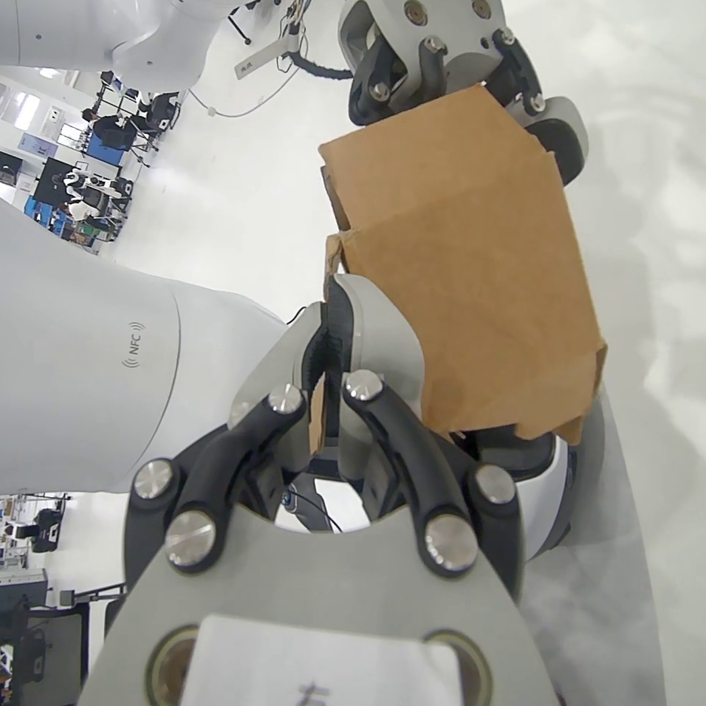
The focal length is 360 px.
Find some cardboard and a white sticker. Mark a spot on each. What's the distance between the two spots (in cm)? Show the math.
Cardboard: at (451, 209), depth ~ 12.2 cm
White sticker: at (241, 661), depth ~ 4.4 cm
Difference across the image ~ 9.7 cm
Depth difference = 12.2 - 4.4 = 7.8 cm
Total distance = sqrt(difference across the image**2 + depth difference**2) = sqrt(9.7**2 + 7.8**2) = 12.4 cm
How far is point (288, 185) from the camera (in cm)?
200.0
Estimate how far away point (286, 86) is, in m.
2.357
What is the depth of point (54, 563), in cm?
333.9
